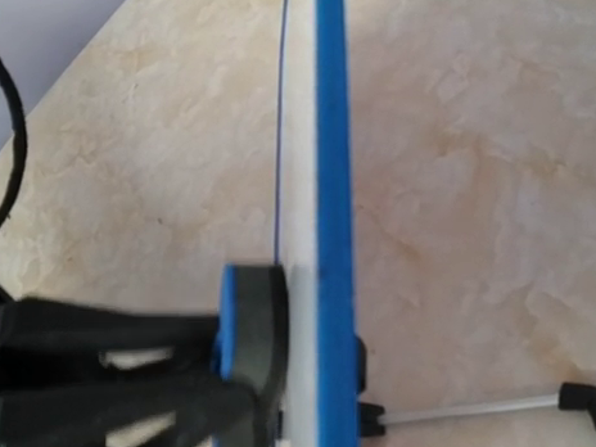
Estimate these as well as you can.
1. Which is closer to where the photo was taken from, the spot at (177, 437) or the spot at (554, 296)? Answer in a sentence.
Between the spot at (554, 296) and the spot at (177, 437), the nearer to the camera turns out to be the spot at (177, 437).
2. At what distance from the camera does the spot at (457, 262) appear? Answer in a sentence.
The depth at the spot at (457, 262) is 11.3 inches.
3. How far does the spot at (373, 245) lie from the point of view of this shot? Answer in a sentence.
The image puts the spot at (373, 245) at a depth of 12.5 inches.
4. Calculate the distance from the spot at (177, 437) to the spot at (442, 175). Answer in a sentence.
The real-world distance between the spot at (177, 437) and the spot at (442, 175) is approximately 6.9 inches.
